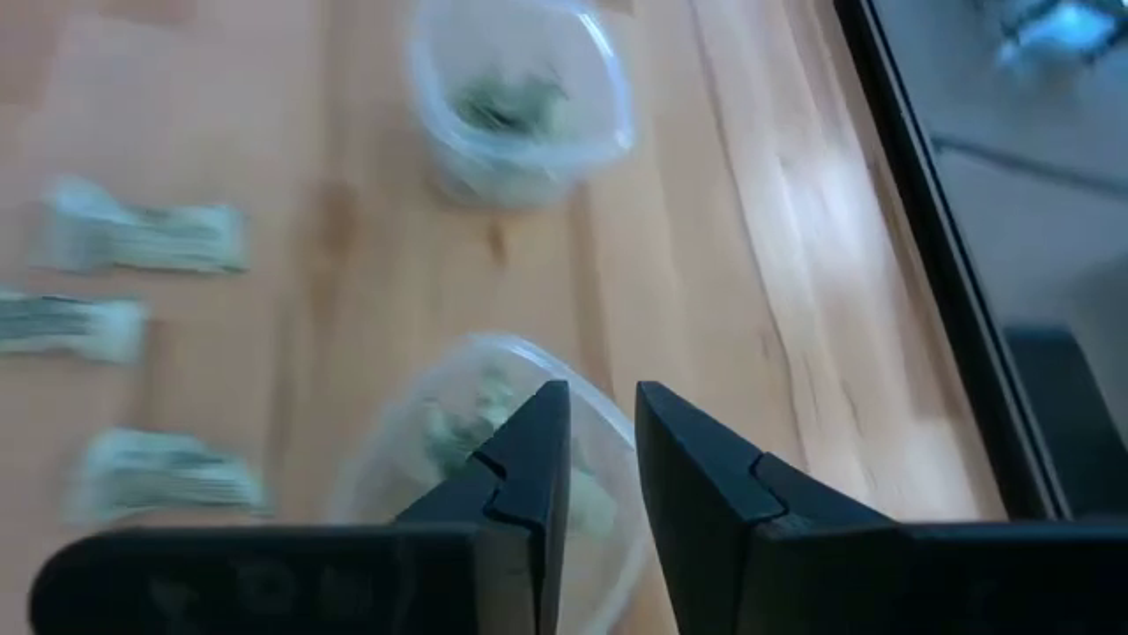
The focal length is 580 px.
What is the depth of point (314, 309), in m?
0.215
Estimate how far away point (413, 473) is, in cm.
16.9
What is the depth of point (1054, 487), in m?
0.300
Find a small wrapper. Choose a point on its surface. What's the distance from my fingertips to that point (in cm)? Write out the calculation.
Where the fingertips would meet: pixel (615, 412), depth ≈ 10.9 cm
Small wrapper: pixel (48, 323), depth ≈ 17.4 cm
Ahead = object depth - fingertip depth = 17.4 - 10.9 = 6.5 cm
Right of the fingertips ≈ -16.7 cm
Down from the fingertips ≈ -1.6 cm
Total distance = sqrt(ahead^2 + right^2 + down^2) = sqrt(6.5^2 + (-16.7)^2 + (-1.6)^2) = 18.0 cm
